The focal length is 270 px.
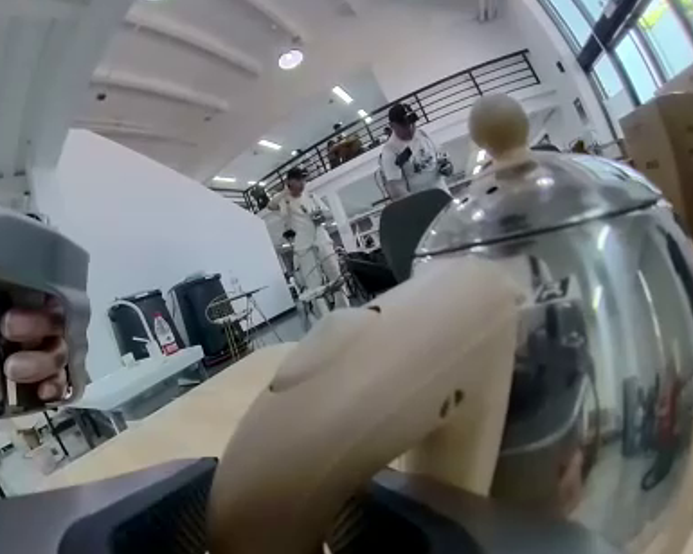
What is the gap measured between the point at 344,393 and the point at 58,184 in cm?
292.9

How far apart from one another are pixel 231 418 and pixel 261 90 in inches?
260.66

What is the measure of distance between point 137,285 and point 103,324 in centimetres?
62.1

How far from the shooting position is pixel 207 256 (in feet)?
11.396

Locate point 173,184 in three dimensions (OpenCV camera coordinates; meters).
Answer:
(-2.337, -1.418, 3.299)

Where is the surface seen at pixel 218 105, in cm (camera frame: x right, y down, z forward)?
(-252.0, -389.2, 515.2)

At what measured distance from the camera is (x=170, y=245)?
2919 millimetres

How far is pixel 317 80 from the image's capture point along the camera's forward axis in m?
5.137

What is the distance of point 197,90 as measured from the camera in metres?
4.596

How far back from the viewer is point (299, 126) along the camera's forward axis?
5.863 metres

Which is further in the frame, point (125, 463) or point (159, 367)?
point (159, 367)

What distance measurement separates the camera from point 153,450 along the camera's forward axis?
34.6 cm

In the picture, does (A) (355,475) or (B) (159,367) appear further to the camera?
(B) (159,367)

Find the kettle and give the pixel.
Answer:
[589,319]

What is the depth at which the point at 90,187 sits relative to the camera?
2.085 meters

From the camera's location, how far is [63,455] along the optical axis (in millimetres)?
1462

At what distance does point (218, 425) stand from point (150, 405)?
676mm

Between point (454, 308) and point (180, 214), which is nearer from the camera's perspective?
point (454, 308)
